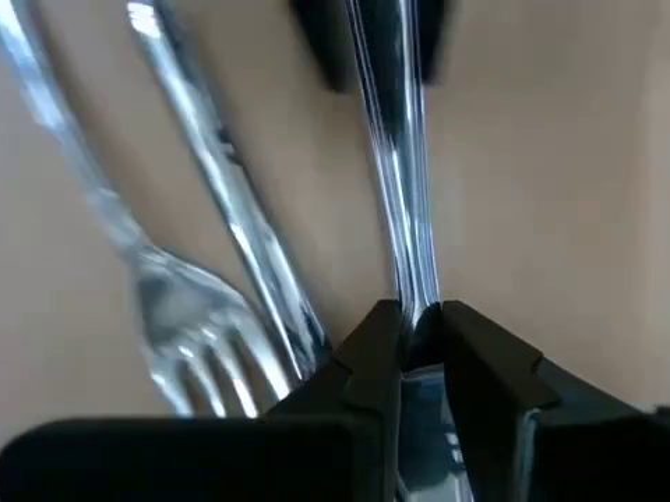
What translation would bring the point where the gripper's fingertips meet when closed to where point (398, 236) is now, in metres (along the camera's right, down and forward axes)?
(-0.007, -0.021, -0.012)

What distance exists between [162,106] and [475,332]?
0.082 metres

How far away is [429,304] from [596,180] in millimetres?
46

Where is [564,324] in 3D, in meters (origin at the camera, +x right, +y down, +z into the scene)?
(0.049, 0.016, 0.092)

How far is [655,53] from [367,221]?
0.246 ft

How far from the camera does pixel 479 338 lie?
0.264 feet

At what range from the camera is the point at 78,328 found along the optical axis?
10.1cm

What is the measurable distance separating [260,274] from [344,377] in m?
0.037

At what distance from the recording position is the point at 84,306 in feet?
0.333

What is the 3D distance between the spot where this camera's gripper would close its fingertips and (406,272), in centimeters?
1.9

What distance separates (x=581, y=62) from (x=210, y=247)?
91mm

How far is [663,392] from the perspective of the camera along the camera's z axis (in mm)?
89

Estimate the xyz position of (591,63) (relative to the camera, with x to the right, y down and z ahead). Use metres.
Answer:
(0.057, -0.042, 0.096)

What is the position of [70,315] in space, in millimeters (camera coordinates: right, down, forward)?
(-56, 14, 102)

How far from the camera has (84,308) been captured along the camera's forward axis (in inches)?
3.99

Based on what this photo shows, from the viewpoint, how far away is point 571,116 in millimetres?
95

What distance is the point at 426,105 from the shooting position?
0.321 feet

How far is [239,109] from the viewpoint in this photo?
0.101 metres

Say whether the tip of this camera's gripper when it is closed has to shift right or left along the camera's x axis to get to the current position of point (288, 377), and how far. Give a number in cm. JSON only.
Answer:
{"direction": "left", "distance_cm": 3.0}

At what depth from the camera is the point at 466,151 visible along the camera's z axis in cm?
9.7

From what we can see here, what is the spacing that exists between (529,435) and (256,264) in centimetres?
6.2
